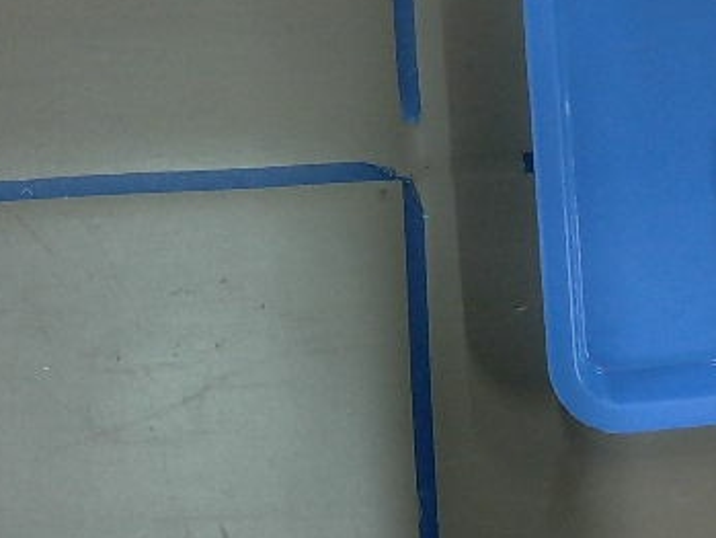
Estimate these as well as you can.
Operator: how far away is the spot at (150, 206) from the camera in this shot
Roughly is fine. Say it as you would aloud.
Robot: forty-eight centimetres
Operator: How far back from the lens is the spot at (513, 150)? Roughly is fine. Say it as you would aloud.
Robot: forty-seven centimetres
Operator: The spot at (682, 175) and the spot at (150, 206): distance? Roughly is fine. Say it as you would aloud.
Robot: twenty-seven centimetres
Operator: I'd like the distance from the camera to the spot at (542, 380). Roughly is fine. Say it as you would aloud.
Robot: forty-nine centimetres
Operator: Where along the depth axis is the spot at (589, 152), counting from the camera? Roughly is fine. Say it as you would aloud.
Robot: forty-seven centimetres
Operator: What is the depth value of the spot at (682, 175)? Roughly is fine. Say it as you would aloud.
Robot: forty-seven centimetres
